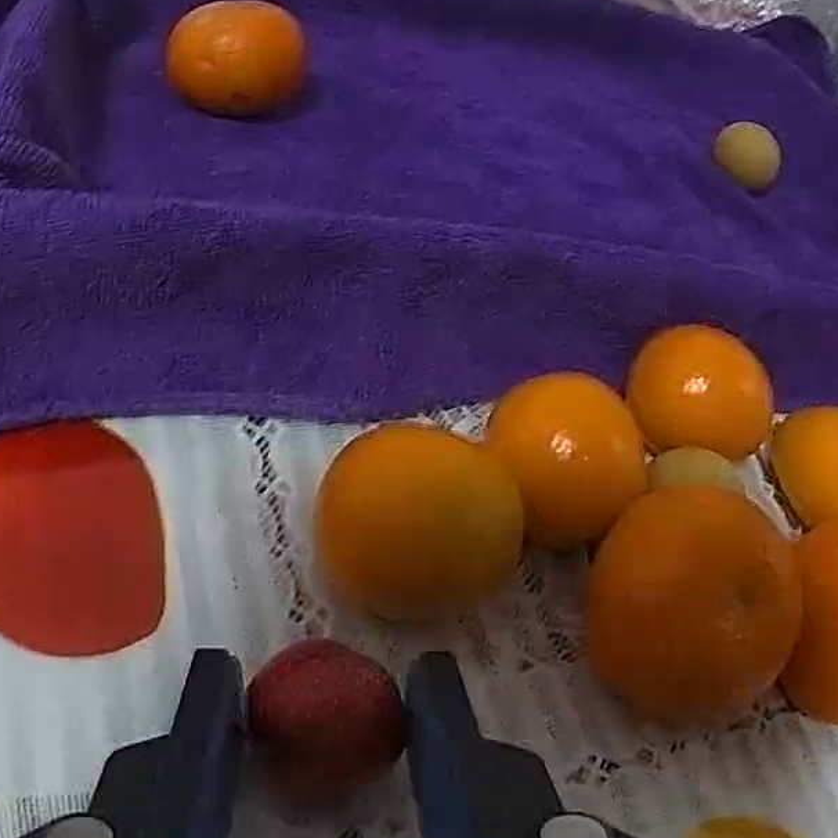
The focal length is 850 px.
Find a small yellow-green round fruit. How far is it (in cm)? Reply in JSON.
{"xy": [746, 152], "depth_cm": 27.2}
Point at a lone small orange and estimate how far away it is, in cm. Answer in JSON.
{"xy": [234, 58], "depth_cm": 22.0}
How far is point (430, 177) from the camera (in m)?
0.235
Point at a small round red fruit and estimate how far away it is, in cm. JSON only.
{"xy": [327, 719], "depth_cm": 11.2}
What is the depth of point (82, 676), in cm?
12.6
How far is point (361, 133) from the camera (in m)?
0.244
